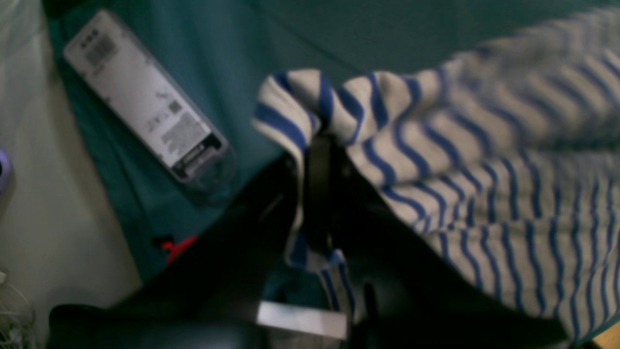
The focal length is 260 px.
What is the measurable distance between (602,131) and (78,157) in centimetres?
41.7

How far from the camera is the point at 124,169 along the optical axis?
217mm

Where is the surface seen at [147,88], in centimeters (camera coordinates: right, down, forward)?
(-12.0, -6.3, 18.8)

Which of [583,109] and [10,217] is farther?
[10,217]

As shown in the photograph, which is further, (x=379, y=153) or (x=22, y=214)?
(x=22, y=214)

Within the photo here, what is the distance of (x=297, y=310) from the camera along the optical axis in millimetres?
220

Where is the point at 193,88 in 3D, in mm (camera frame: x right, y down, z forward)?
(-94, -68, 203)

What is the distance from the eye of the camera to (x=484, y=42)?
18.9 cm

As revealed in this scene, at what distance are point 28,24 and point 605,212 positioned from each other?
1.581 feet

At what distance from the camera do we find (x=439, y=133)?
0.196 m

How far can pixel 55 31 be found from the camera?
19.6 cm

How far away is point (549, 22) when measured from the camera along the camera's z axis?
0.185 meters

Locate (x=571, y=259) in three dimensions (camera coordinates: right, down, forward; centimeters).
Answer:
(21.2, 6.8, 21.4)

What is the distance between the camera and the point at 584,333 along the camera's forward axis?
0.231 meters

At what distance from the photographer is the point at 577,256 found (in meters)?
0.214

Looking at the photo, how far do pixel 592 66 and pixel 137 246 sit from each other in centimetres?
38.7

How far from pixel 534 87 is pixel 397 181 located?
0.393 ft

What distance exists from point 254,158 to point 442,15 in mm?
176

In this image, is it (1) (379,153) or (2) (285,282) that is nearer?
(1) (379,153)

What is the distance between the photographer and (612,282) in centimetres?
22.5

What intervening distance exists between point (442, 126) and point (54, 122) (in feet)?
1.019
